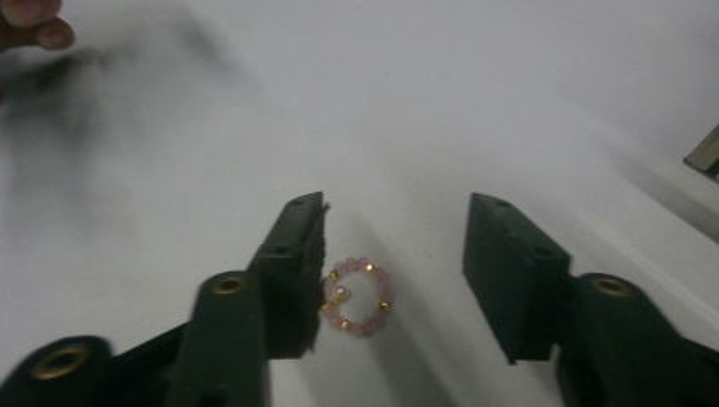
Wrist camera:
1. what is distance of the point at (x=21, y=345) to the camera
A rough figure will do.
about 14 centimeters
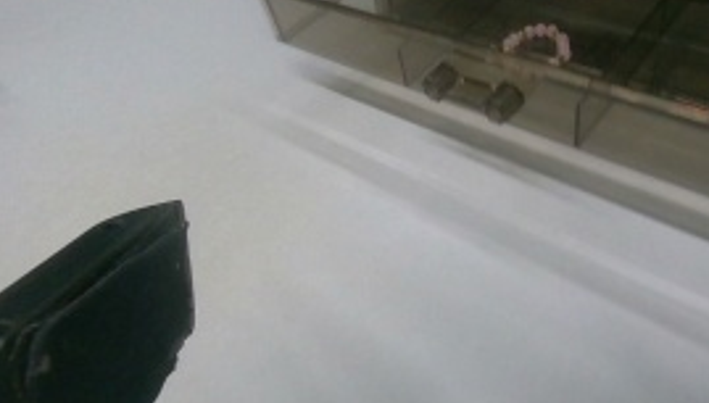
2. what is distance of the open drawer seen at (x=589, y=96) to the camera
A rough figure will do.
about 16 centimeters
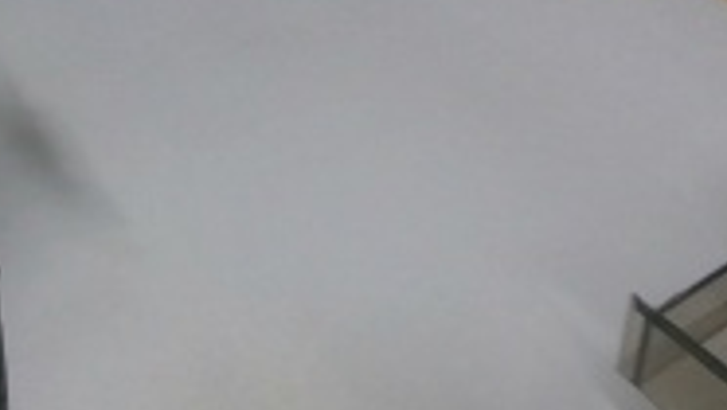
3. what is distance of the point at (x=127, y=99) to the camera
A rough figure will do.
about 38 centimeters
